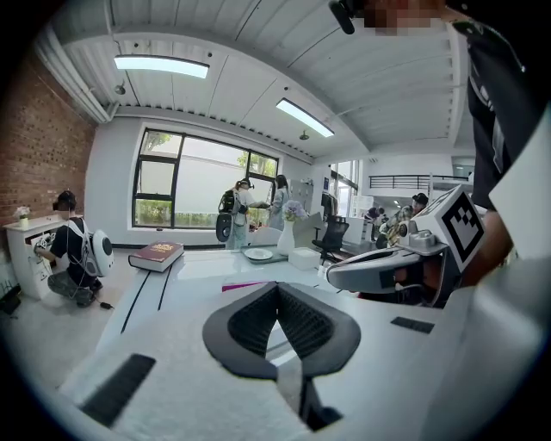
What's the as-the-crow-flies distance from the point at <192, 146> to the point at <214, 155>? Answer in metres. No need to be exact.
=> 0.57 m
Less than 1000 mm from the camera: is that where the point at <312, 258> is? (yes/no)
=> Yes
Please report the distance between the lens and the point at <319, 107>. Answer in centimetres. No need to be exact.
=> It's about 159 cm away.
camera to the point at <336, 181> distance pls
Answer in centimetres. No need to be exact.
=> Around 515 cm.
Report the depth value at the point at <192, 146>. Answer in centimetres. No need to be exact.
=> Close to 251 cm.
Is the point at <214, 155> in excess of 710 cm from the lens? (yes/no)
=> No
